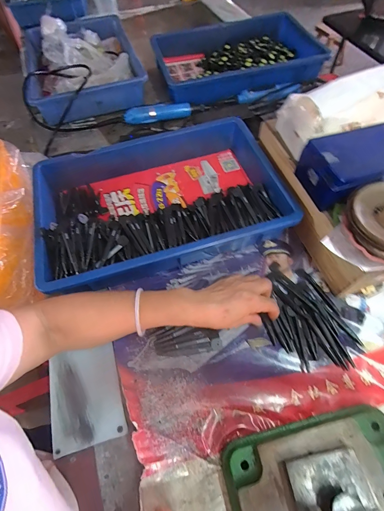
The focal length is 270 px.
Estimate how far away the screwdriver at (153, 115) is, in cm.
68.6
